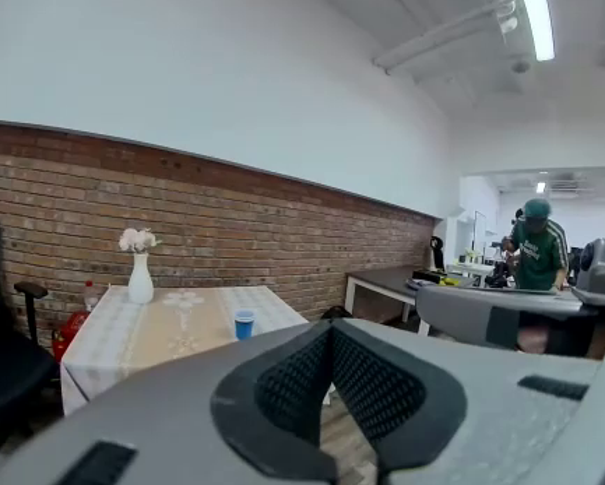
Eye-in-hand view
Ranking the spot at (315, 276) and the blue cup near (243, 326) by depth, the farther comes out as the spot at (315, 276).
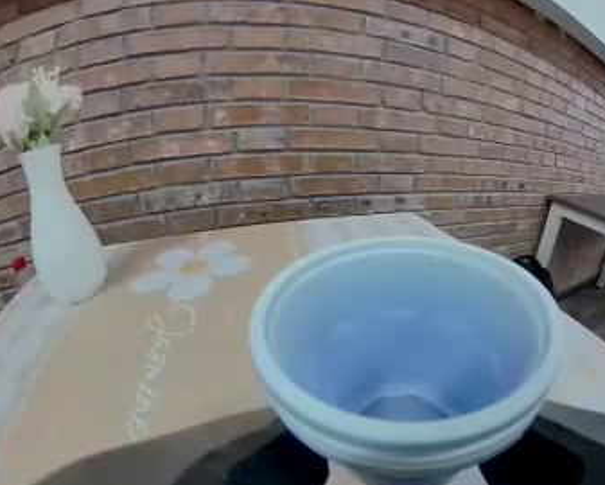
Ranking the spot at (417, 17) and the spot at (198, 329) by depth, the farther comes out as the spot at (417, 17).
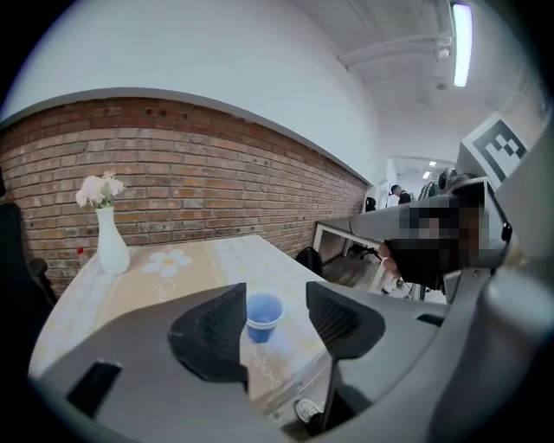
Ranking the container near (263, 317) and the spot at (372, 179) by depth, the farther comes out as the spot at (372, 179).
